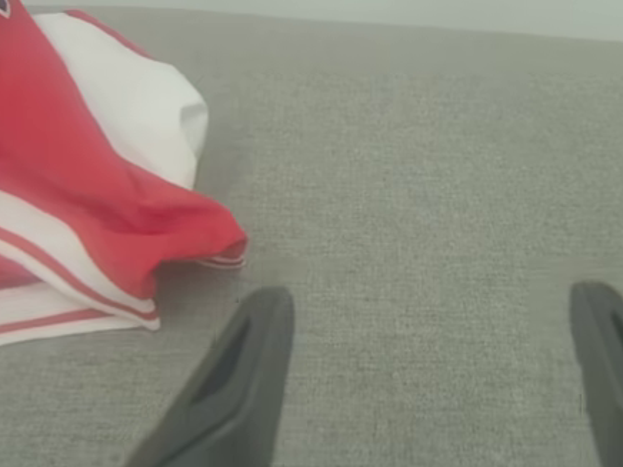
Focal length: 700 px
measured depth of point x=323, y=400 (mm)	203
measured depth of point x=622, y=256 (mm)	246
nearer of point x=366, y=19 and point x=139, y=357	point x=139, y=357
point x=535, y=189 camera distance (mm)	278
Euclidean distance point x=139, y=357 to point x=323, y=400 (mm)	56
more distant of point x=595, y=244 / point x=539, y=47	point x=539, y=47
